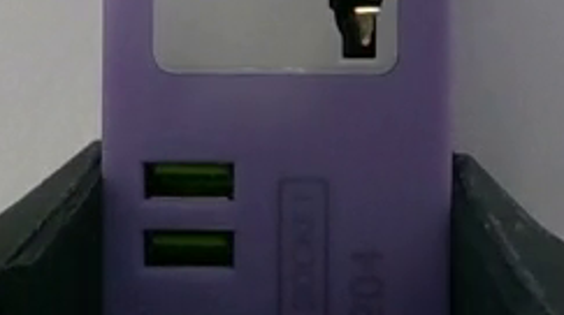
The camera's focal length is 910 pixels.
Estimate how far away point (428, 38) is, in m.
0.118
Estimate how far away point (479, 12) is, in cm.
15.0
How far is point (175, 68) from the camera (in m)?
0.119
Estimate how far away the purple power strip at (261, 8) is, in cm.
12.0
